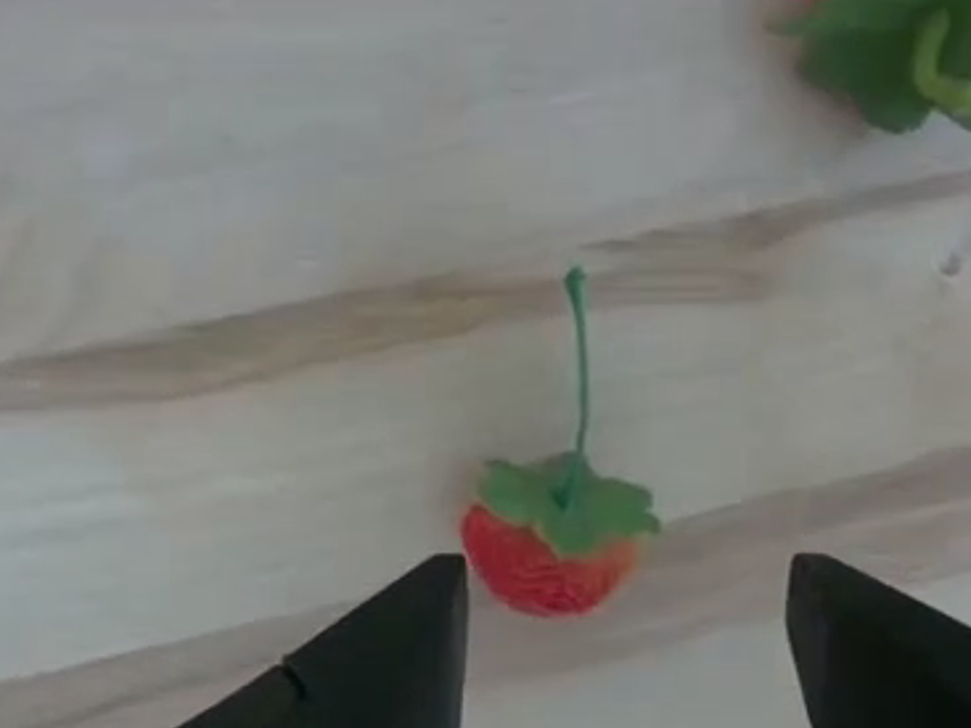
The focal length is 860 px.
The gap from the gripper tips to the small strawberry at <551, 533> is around 2 cm.
